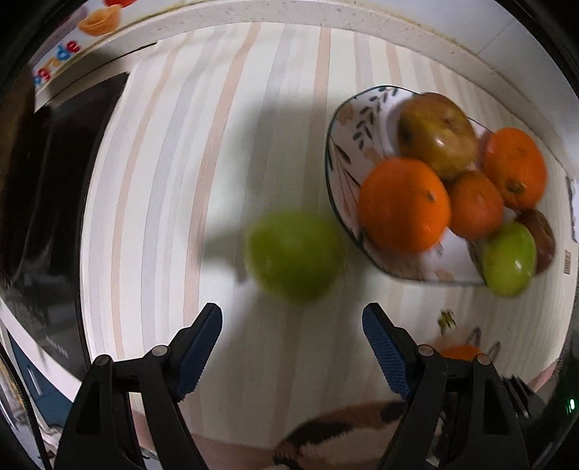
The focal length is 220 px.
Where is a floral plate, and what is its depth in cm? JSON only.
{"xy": [360, 139], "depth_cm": 15.0}
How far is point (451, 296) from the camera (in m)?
0.163
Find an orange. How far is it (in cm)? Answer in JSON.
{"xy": [402, 203], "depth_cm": 10.7}
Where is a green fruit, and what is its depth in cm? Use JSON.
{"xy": [294, 252], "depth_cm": 11.1}
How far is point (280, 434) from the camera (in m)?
0.158
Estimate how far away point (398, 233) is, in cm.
11.2
